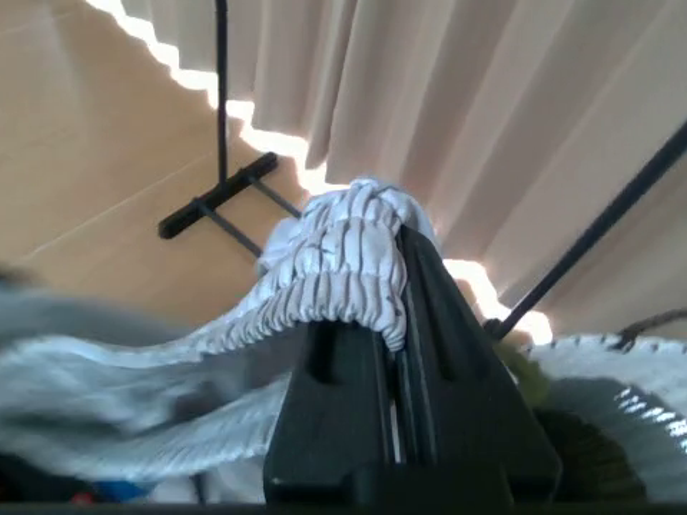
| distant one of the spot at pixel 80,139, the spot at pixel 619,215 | The spot at pixel 80,139 |
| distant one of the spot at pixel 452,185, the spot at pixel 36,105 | The spot at pixel 36,105 |
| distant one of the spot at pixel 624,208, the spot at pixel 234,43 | The spot at pixel 234,43 |
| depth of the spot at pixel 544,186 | 923 millimeters |
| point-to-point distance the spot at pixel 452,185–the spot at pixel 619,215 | 502 millimeters |
